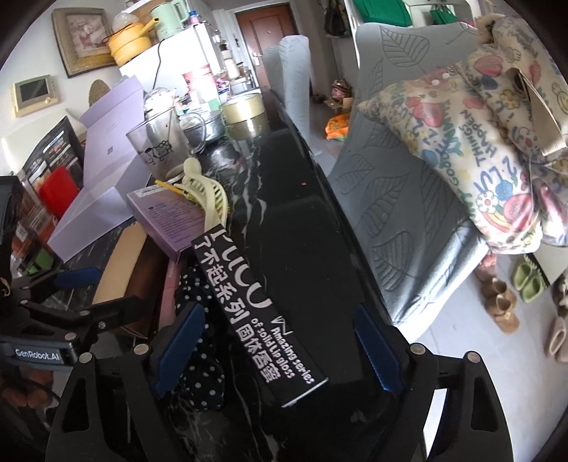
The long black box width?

23 millimeters

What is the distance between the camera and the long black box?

105 millimeters

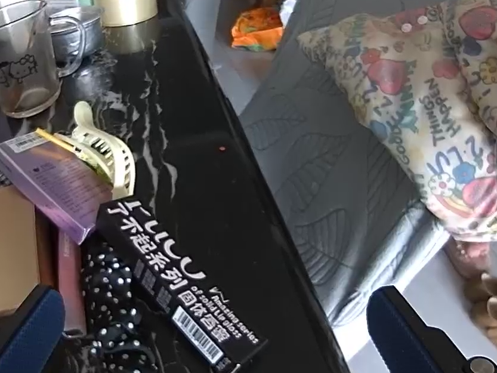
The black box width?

29 millimeters

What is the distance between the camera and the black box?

181 millimeters

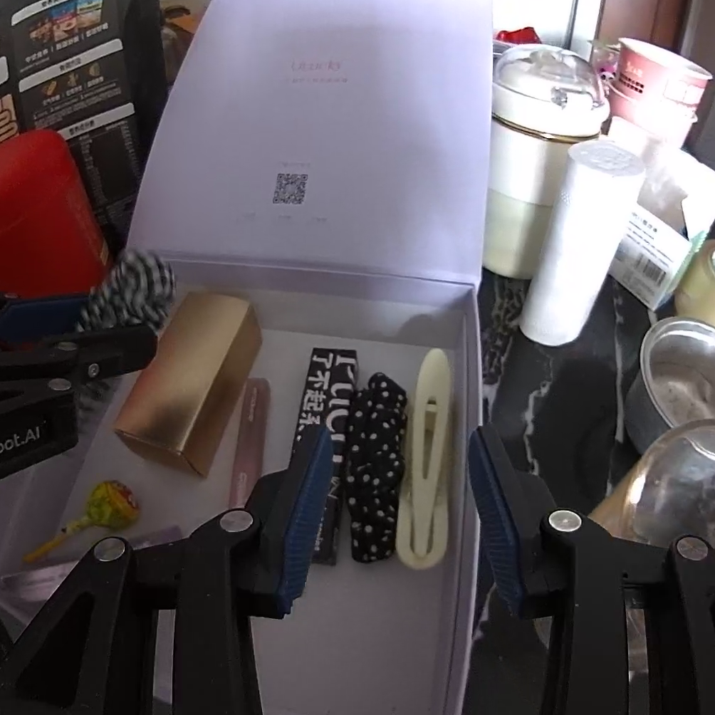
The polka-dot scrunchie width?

29 millimeters

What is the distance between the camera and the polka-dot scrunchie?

195 millimeters

